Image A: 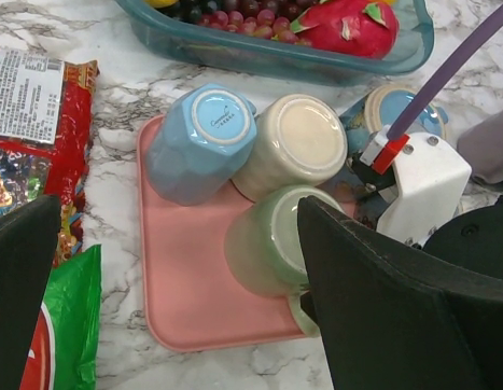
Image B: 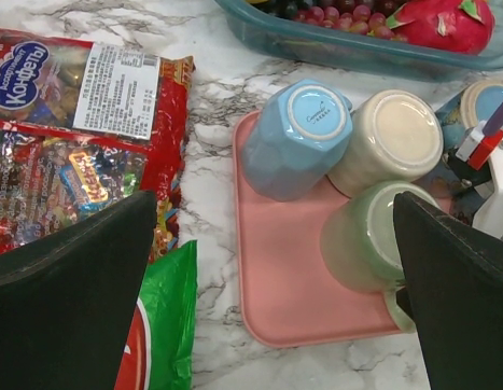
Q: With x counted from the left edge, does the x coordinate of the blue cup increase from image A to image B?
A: yes
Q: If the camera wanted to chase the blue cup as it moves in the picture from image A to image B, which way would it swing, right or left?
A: right
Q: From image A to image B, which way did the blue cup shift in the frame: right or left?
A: right
